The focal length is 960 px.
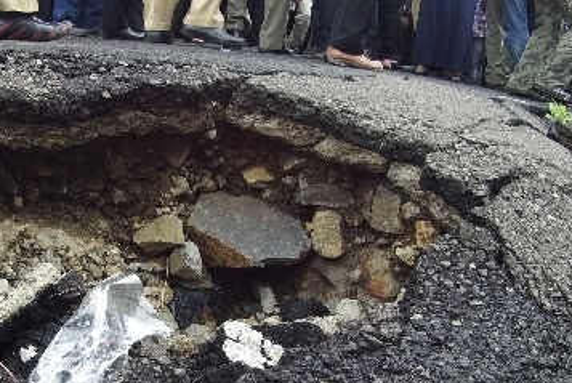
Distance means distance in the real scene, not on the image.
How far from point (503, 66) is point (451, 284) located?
15.4 feet

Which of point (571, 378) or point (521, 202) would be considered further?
point (521, 202)

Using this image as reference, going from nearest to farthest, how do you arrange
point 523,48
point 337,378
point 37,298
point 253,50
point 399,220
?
point 337,378
point 37,298
point 399,220
point 253,50
point 523,48

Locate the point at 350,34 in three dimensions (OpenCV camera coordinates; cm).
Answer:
(35, -89, 564)

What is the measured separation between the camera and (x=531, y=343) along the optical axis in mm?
2839

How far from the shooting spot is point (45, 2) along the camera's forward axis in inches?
314

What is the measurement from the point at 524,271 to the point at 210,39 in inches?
119

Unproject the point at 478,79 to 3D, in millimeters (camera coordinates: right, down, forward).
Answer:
(1417, -834, 7586)

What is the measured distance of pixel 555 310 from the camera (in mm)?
3002

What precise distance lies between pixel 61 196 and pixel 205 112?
682 millimetres

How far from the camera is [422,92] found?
4.58 meters

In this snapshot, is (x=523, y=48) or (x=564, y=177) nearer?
(x=564, y=177)

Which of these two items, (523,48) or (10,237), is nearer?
(10,237)

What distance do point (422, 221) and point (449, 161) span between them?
0.24m

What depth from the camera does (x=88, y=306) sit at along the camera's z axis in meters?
3.06

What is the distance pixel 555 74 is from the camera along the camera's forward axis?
22.4 ft

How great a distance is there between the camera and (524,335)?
2862 millimetres

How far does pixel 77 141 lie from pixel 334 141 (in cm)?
97

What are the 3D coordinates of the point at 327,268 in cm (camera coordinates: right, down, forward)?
(15, 30, 375)

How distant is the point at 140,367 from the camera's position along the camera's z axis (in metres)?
2.68

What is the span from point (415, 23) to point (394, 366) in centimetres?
529

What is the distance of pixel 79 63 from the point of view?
3.75m

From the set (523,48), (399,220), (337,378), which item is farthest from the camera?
(523,48)
